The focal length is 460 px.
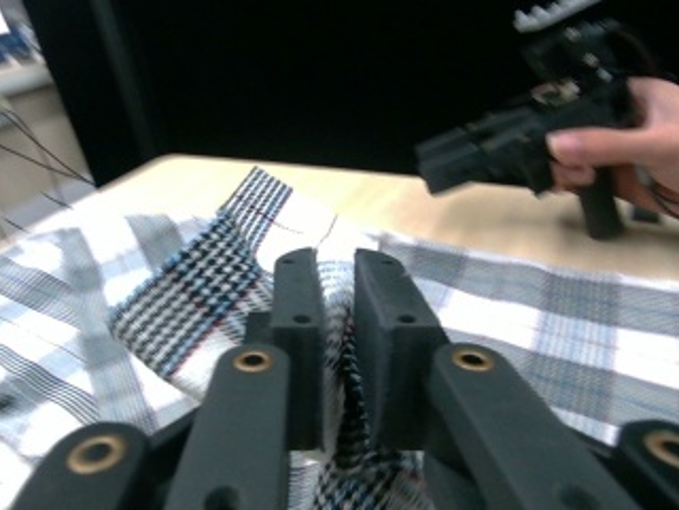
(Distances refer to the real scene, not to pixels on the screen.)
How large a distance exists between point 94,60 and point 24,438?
1.429m

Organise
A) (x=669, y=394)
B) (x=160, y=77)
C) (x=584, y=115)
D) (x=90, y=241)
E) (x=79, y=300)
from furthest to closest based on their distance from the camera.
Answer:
(x=160, y=77) → (x=90, y=241) → (x=79, y=300) → (x=584, y=115) → (x=669, y=394)

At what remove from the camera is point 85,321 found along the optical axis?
1.041 feet

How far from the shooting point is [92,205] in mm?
518

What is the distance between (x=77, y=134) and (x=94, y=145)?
0.200ft

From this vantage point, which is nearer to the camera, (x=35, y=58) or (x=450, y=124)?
(x=450, y=124)

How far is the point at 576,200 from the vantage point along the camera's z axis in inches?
16.52

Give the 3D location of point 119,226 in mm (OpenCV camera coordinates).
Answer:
(-197, -26, 395)

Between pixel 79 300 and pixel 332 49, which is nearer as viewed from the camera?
pixel 79 300

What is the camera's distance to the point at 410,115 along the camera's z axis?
1168 mm

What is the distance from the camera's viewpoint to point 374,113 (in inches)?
47.27

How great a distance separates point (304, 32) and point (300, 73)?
10.0 cm

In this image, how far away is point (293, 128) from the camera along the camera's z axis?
4.326 feet

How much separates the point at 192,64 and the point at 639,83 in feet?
4.251

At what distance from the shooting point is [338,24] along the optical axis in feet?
3.692

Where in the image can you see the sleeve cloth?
[198,309]

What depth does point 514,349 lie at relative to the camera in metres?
0.274

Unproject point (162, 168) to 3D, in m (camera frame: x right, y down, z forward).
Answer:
(-0.237, -0.115, 0.594)
